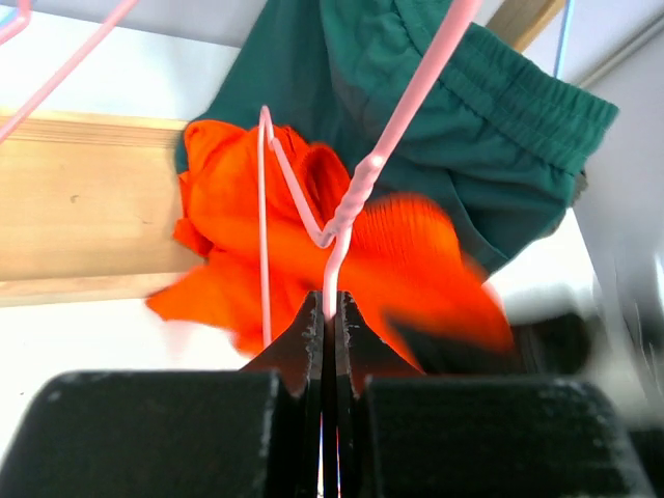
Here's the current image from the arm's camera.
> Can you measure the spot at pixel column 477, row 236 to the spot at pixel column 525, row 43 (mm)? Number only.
182
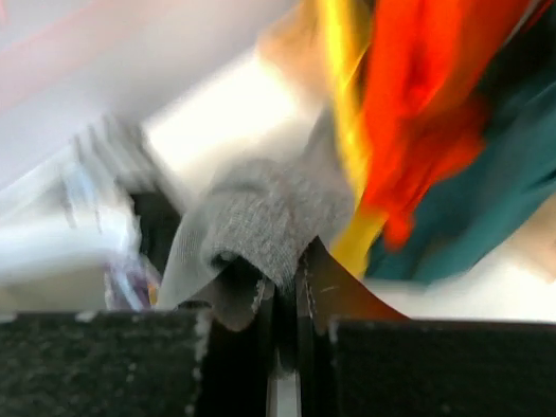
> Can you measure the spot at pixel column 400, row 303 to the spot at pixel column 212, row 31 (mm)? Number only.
551
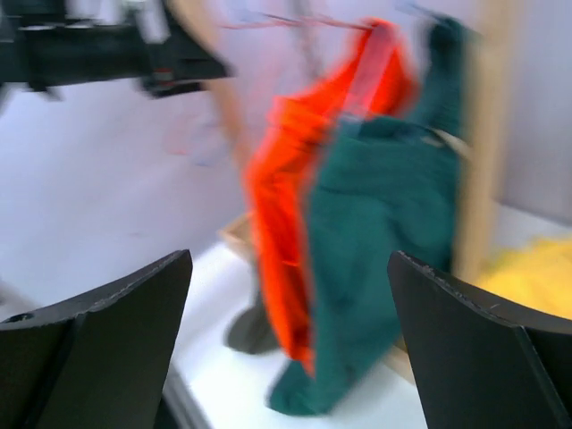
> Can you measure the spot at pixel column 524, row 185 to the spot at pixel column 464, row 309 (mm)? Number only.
705
